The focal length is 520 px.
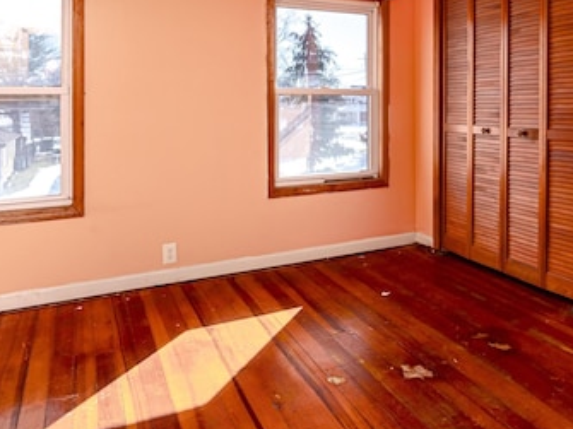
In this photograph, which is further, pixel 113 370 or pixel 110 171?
pixel 110 171

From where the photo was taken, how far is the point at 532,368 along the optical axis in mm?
2320

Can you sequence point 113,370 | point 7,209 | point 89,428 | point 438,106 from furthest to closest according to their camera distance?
point 438,106, point 7,209, point 113,370, point 89,428

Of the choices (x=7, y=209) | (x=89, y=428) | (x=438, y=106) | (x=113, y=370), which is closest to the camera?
(x=89, y=428)

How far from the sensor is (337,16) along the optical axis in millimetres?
3933

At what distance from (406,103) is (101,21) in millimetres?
2327

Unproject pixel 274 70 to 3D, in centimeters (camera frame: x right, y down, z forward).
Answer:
(-8, -105, 374)

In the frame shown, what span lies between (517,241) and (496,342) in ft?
3.34

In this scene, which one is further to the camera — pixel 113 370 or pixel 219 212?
pixel 219 212

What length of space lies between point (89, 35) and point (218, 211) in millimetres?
1379

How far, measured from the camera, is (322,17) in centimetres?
389

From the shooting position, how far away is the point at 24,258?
3374mm

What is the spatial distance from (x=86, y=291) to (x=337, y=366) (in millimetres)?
1814

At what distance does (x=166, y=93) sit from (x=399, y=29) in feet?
6.31

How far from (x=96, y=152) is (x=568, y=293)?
9.84 ft

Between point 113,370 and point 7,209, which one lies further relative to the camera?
point 7,209

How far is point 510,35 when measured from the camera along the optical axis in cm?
319

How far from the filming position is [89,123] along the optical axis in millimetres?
3371

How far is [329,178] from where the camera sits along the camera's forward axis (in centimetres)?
410

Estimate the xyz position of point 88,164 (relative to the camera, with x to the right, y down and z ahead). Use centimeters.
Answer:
(-120, -32, 341)

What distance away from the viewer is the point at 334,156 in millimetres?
4108

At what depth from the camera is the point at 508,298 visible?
313 cm

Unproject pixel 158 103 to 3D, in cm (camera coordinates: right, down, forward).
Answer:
(-82, -74, 350)
